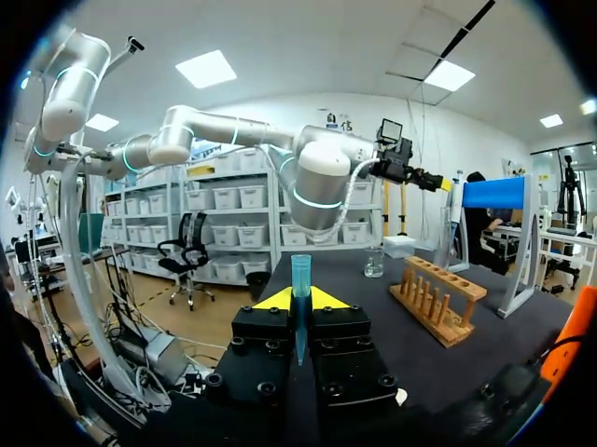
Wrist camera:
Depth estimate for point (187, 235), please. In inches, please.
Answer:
75.6
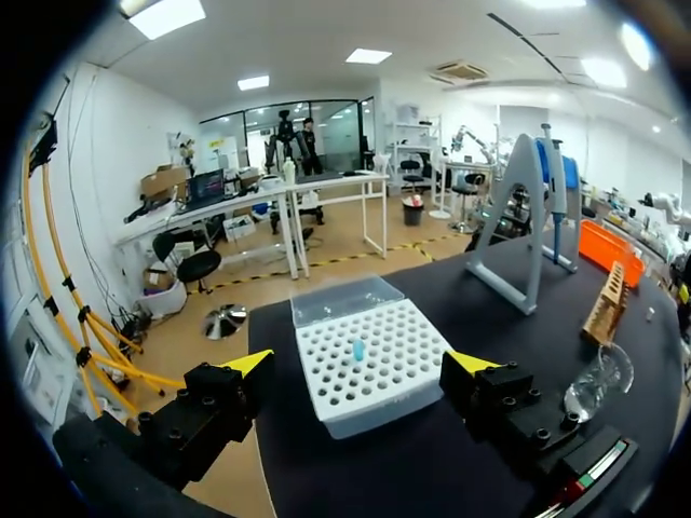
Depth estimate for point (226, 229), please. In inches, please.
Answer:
107.6
